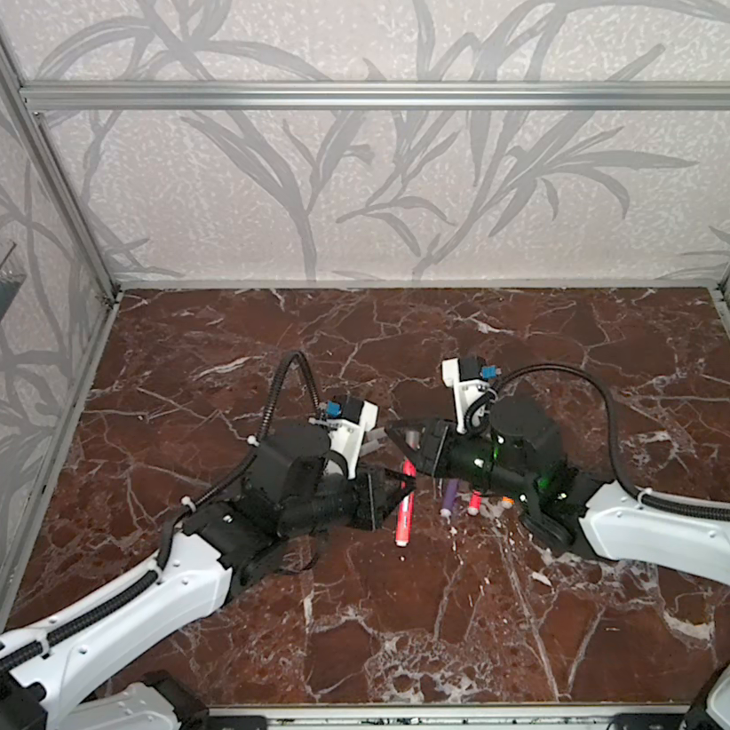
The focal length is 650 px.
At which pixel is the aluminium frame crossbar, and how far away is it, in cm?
(43, 99), 95.5 cm
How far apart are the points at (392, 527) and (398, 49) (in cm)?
68.5
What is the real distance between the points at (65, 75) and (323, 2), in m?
0.40
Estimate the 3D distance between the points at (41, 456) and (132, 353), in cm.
21.8
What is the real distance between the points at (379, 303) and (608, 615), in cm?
63.9
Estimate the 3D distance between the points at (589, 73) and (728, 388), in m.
0.56
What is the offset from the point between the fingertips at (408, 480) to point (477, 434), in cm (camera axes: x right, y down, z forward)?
7.8, -6.2, -4.4
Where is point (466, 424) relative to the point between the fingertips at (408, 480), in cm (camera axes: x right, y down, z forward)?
6.5, -7.4, -4.9
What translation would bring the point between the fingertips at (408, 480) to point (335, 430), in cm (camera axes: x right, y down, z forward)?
-8.4, -7.0, -6.5
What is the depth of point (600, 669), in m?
0.81
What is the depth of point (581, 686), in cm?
80.3
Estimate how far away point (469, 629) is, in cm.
84.3
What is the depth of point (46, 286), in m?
1.08
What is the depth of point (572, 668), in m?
0.81
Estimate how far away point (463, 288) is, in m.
1.24
